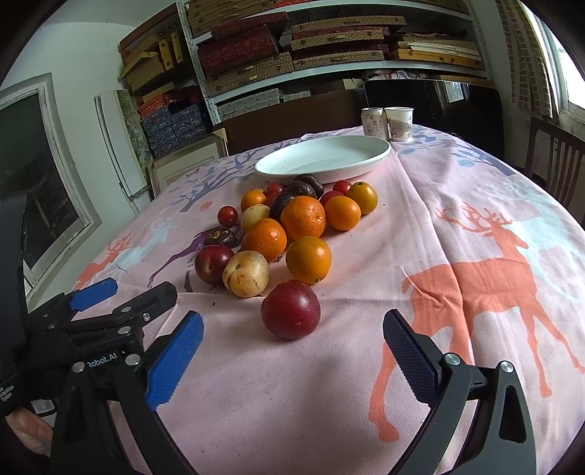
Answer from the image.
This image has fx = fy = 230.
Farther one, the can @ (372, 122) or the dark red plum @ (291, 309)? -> can
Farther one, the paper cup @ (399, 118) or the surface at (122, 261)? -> paper cup @ (399, 118)
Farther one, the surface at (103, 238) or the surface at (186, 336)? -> surface at (103, 238)
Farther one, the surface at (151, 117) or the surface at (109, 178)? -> surface at (151, 117)
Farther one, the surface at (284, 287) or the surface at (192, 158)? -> surface at (192, 158)
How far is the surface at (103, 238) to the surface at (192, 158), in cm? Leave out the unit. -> 78.0
